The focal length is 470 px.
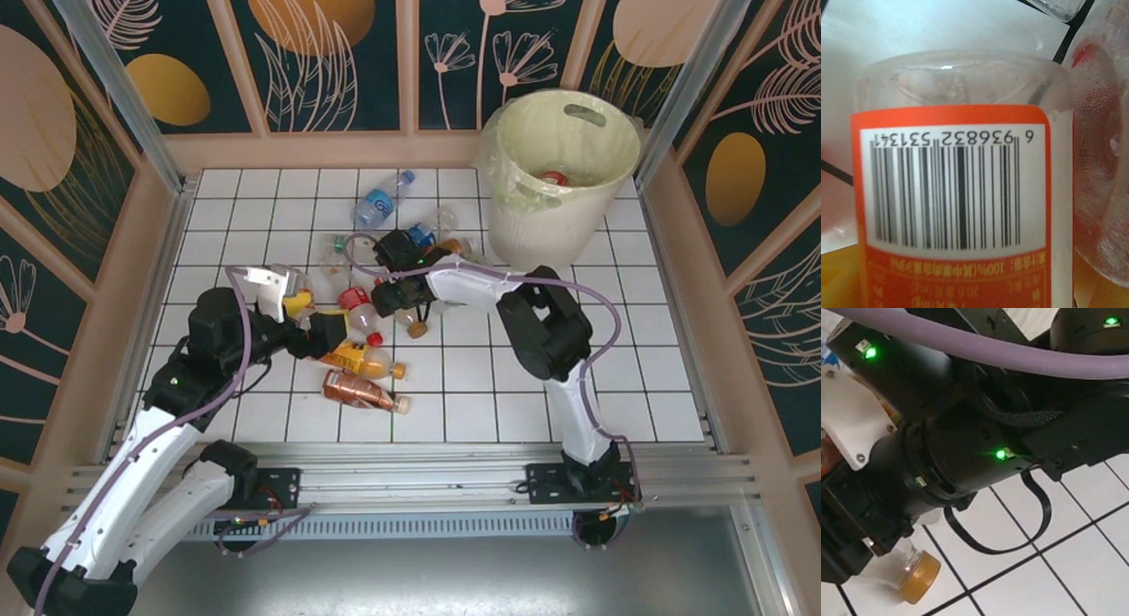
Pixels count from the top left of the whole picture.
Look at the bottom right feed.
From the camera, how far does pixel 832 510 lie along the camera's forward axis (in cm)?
28.4

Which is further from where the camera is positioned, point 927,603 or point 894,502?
point 927,603

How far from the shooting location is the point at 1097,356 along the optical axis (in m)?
0.175

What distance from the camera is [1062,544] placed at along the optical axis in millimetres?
492

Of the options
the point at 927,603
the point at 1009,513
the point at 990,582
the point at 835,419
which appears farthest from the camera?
the point at 1009,513

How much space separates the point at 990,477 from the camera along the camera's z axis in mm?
245

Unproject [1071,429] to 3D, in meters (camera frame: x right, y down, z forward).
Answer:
(0.041, -0.014, 0.203)

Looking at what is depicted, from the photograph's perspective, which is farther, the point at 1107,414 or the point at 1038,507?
the point at 1038,507

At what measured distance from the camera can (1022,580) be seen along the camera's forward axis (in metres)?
0.438

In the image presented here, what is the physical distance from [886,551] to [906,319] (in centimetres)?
16.8

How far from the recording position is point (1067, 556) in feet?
1.584

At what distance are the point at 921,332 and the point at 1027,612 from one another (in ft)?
1.059

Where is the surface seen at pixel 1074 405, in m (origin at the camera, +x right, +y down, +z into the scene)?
(0.041, -0.024, 0.197)

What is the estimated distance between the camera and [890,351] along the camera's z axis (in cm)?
21.0

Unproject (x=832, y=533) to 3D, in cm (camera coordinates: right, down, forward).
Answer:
(-8.9, 4.4, 28.3)

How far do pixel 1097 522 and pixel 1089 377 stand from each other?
1.279 ft

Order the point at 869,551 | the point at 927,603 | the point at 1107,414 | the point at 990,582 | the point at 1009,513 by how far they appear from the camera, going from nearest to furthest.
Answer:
the point at 1107,414 → the point at 869,551 → the point at 927,603 → the point at 990,582 → the point at 1009,513

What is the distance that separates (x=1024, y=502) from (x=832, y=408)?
0.287 meters

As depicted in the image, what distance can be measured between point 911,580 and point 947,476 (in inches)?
4.93

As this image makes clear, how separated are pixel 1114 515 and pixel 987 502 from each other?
0.565 ft

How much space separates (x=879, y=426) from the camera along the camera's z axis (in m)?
0.273

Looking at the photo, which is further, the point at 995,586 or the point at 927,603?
the point at 995,586

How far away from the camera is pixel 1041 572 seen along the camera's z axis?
17.89 inches
